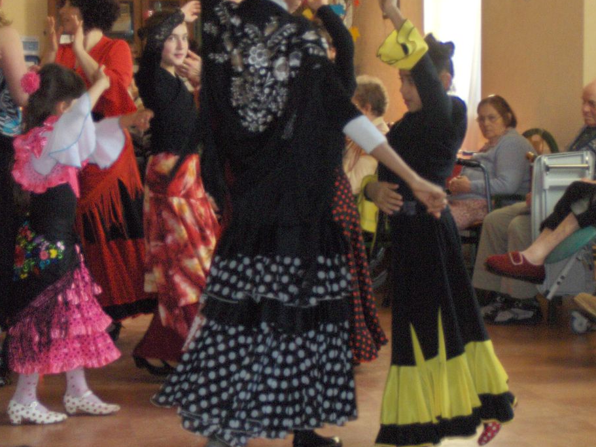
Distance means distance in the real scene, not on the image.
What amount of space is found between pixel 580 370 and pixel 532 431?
163cm

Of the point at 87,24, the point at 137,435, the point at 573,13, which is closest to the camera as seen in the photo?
the point at 137,435

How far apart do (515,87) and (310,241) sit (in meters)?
6.72

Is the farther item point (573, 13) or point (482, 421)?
point (573, 13)

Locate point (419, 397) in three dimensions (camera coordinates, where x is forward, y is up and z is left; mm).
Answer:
(4331, -475, -332)

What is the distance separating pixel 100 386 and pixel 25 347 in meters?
1.01

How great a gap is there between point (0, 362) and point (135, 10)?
47.5 ft

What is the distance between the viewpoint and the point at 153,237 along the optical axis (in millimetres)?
6223

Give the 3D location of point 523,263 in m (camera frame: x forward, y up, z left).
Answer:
(7.82, -0.20, -1.11)

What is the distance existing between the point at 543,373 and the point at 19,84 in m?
2.43

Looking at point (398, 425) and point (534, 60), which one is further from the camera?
point (534, 60)

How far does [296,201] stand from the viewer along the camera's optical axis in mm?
4163

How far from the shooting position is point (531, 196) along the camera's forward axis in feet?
27.5

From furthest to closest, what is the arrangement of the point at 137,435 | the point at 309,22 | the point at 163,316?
the point at 163,316 > the point at 137,435 > the point at 309,22

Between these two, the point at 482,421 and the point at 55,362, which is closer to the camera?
the point at 482,421

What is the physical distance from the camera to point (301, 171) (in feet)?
13.5

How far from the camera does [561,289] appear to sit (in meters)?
8.11

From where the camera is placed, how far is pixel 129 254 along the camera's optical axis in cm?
693

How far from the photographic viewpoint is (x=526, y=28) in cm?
1040

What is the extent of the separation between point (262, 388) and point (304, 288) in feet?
0.93

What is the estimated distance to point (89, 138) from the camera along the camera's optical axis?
5452 millimetres

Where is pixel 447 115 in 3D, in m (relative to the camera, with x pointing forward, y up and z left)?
(4.33, 0.29, -0.41)

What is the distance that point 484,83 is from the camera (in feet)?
38.3
